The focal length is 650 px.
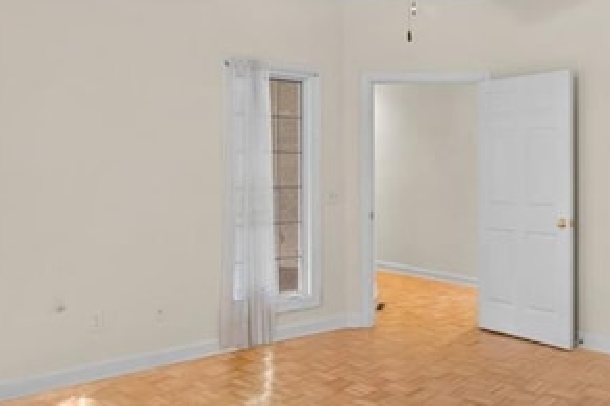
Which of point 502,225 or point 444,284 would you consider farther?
point 444,284

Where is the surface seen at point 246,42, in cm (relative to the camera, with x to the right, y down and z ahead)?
(-40, -119, 490)

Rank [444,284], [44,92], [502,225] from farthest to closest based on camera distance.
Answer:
[444,284] > [502,225] > [44,92]

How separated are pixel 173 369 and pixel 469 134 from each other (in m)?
4.22

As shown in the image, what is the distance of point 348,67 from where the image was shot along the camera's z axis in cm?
536

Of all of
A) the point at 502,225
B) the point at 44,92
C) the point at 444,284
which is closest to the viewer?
the point at 44,92

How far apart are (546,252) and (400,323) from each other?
1.49 meters

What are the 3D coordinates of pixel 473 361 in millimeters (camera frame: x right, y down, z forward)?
(1169, 1089, 4346)

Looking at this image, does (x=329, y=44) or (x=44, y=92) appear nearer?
(x=44, y=92)

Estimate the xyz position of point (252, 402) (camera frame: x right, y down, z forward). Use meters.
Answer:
(-0.27, 1.13, 3.80)

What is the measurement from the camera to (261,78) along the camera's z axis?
4910 mm

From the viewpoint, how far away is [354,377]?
4128 mm

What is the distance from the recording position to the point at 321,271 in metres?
5.32

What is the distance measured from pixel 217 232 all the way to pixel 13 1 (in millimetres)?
1895

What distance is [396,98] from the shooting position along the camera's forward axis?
8092 millimetres

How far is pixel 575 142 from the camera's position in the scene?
14.8ft

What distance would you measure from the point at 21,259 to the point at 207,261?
45.7 inches

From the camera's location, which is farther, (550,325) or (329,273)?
(329,273)

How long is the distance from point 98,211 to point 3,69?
98 centimetres

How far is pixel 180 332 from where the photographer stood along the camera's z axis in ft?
15.4

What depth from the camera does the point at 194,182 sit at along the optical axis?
474cm

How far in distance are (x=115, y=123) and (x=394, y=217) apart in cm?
450

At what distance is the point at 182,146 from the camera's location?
4.68 meters
